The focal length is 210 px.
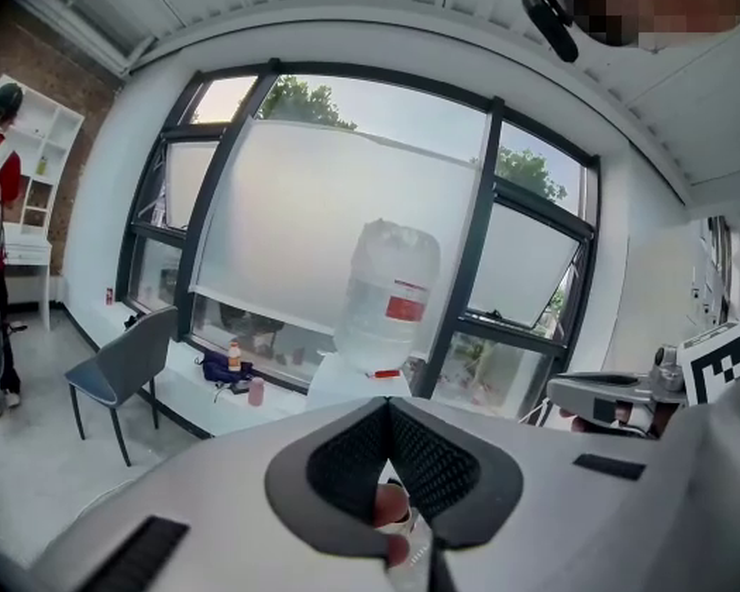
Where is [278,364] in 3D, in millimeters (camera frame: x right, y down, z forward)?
(-593, 437, 1302)

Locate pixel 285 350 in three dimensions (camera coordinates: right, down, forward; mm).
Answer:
(-534, 340, 1293)

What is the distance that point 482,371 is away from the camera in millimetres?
1217

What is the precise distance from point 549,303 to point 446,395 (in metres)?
0.95

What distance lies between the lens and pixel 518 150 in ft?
3.49

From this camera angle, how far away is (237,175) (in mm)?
1221

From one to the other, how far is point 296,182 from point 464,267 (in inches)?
43.47

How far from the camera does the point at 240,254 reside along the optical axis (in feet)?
4.09

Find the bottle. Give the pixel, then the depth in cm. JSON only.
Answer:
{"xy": [386, 286], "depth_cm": 54.3}

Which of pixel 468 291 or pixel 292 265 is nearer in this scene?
pixel 468 291

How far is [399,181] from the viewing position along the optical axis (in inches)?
44.95

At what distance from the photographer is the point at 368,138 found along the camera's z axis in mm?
1142

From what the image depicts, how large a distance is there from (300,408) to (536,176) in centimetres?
205.4

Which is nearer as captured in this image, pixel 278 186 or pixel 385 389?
pixel 385 389

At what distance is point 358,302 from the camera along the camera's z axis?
0.57 m

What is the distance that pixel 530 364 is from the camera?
1206 mm

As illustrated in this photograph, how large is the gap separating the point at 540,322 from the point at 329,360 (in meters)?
1.42
